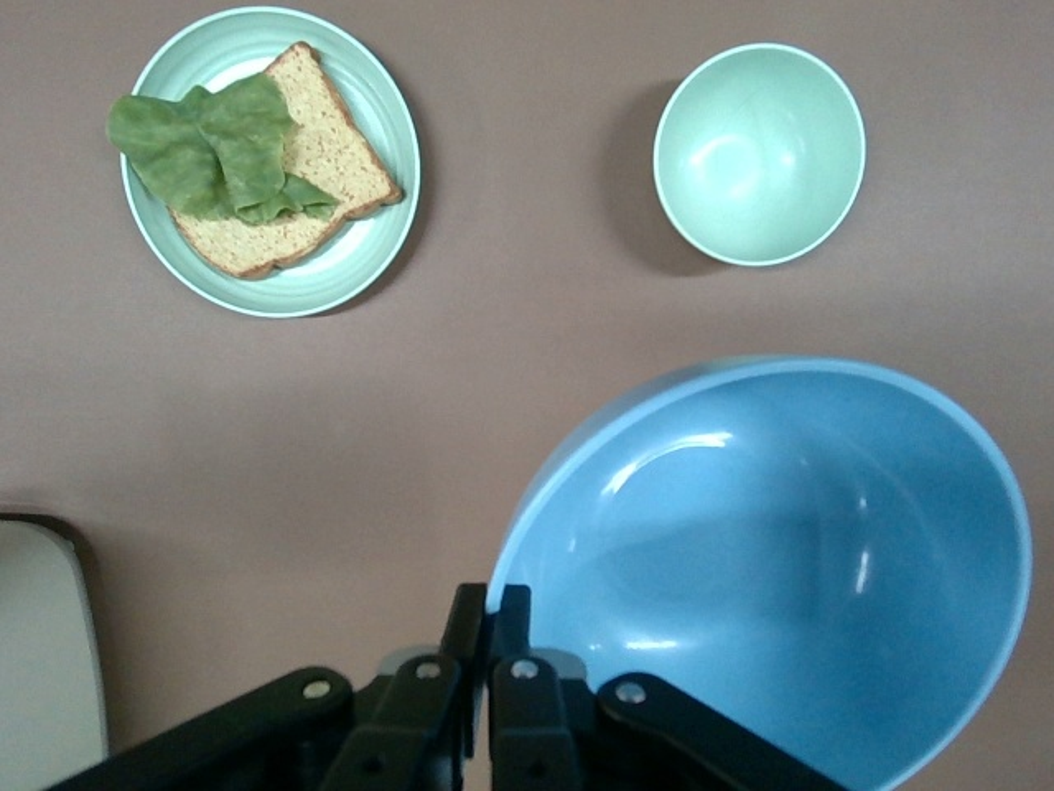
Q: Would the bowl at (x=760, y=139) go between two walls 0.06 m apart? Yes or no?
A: No.
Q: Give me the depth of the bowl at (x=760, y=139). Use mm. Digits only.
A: 442
